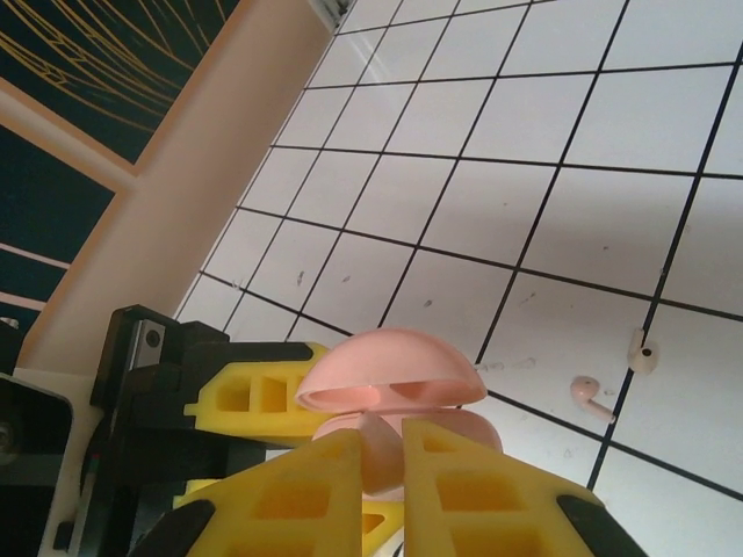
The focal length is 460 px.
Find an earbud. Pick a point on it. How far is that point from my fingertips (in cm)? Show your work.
Where the fingertips would meet: pixel (381, 452), depth: about 9.3 cm
Earbud: pixel (584, 388), depth: about 30.3 cm
Forward = object depth - fingertip depth = 30.3 - 9.3 = 21.0 cm
Right of the fingertips: about 14.0 cm
Down from the fingertips: about 3.5 cm
Distance = sqrt(forward^2 + right^2 + down^2) = sqrt(21.0^2 + 14.0^2 + 3.5^2) = 25.5 cm
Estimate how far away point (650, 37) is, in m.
0.392
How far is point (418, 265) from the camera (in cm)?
42.2
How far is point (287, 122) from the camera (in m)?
0.647
